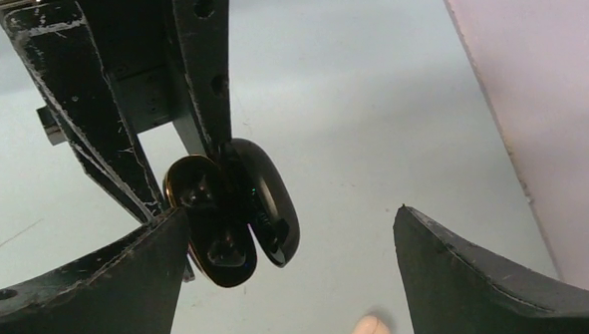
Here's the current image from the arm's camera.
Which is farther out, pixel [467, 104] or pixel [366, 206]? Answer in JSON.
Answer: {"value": "pixel [467, 104]"}
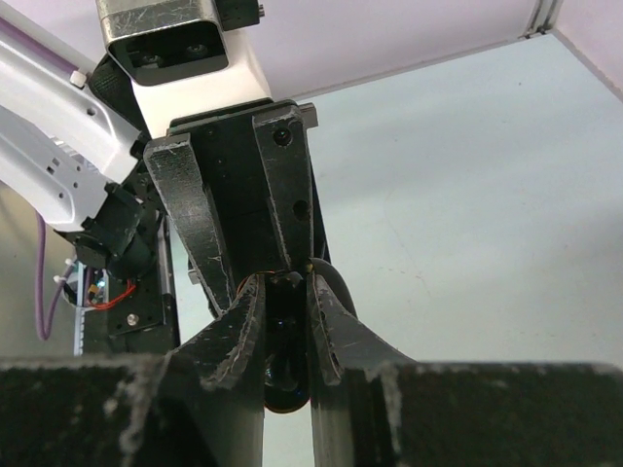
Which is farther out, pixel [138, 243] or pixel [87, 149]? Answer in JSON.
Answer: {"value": "pixel [138, 243]"}
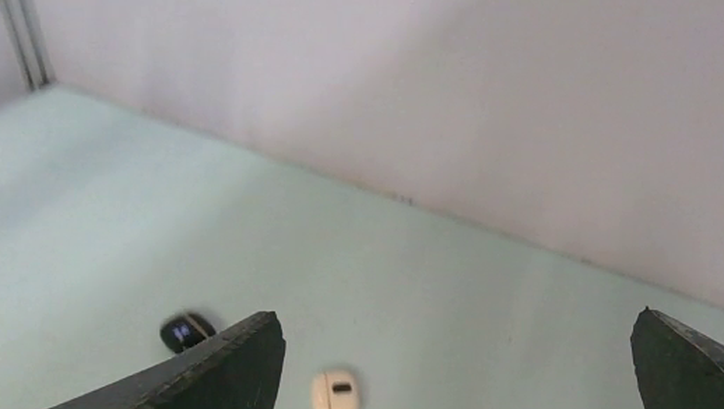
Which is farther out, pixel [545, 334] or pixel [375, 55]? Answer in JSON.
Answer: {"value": "pixel [375, 55]"}
